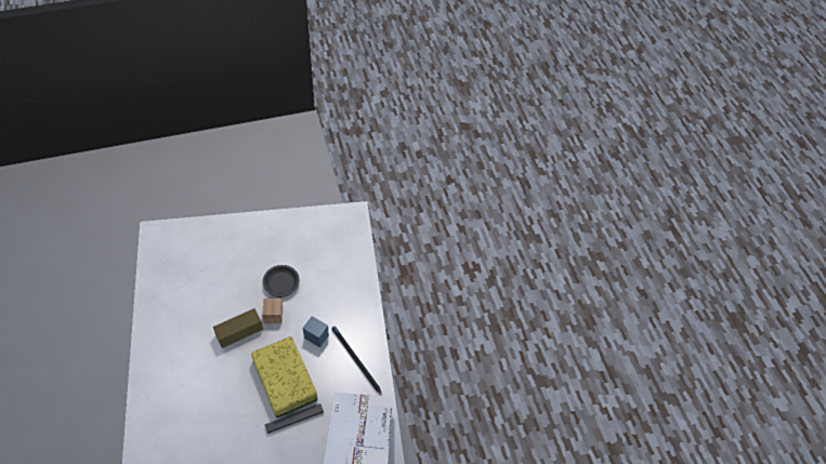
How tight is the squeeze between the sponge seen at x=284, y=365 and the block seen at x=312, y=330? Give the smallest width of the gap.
approx. 1.9 centimeters
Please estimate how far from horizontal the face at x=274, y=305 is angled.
approx. 0°
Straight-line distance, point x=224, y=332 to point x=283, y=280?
approx. 13.2 centimeters
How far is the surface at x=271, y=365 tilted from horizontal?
approx. 0°
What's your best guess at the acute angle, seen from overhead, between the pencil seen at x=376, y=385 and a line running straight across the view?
approx. 54°
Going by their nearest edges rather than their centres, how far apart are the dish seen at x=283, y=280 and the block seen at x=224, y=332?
approx. 3.8 centimeters
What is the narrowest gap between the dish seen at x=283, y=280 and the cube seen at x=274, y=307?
approx. 1.3 centimeters
